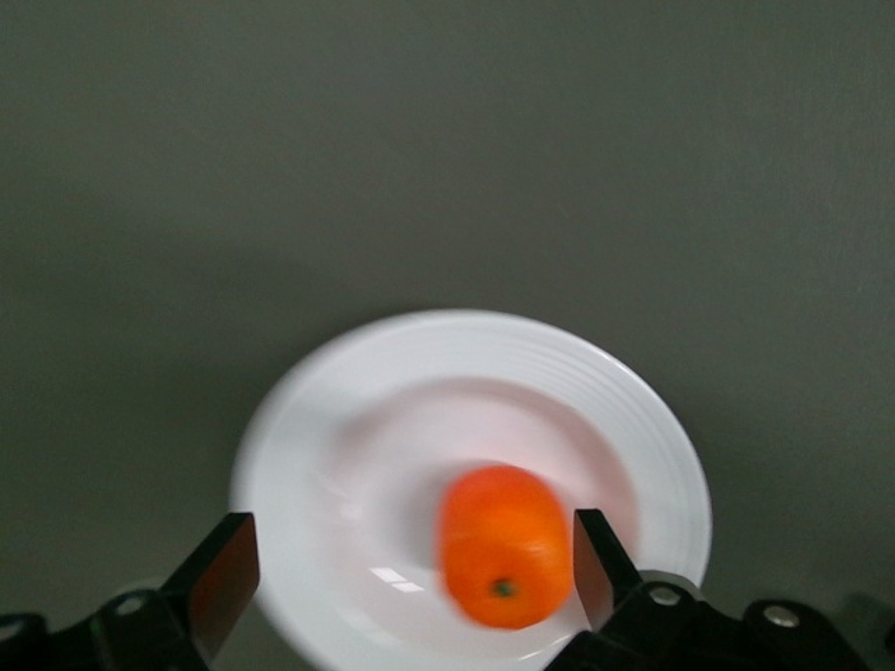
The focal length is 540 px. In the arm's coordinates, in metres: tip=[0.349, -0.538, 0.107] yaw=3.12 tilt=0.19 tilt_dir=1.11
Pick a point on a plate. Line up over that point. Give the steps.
Plate: pixel (414, 399)
Going straight down, the gripper lands at: (446, 419)
Gap right in the image ≈ -0.014 m
Gap up in the image ≈ 0.012 m
Image right, in the arm's axes = (cos(yaw), sin(yaw)) = (cos(3.12), sin(3.12)) = (-1.000, 0.022)
Image up, in the arm's axes = (-sin(yaw), cos(yaw)) = (-0.022, -1.000)
Move = gap right · image right + gap up · image up = -0.014 · (-1.000, 0.022) + 0.012 · (-0.022, -1.000) = (0.014, -0.012) m
Target = tip + move = (0.349, -0.538) + (0.014, -0.012) = (0.363, -0.550) m
Distance to move = √(0.014² + (-0.012)²) = 0.018 m
Lined up before moving (within 0.02 m)? 0.018 < 0.02, so yes
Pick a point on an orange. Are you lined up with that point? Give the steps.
Orange: pixel (505, 538)
Going straight down, the gripper lands at: (446, 419)
Gap right in the image ≈ 0.028 m
Gap up in the image ≈ -0.034 m
Image right, in the arm's axes = (cos(yaw), sin(yaw)) = (cos(3.12), sin(3.12)) = (-1.000, 0.022)
Image up, in the arm's axes = (-sin(yaw), cos(yaw)) = (-0.022, -1.000)
Move = gap right · image right + gap up · image up = 0.028 · (-1.000, 0.022) + (-0.034) · (-0.022, -1.000) = (-0.027, 0.035) m
Target = tip + move = (0.349, -0.538) + (-0.027, 0.035) = (0.322, -0.503) m
Distance to move = √((-0.027)² + 0.035²) = 0.044 m
Lined up (within 0.02 m)? 0.044 ≥ 0.02, so no
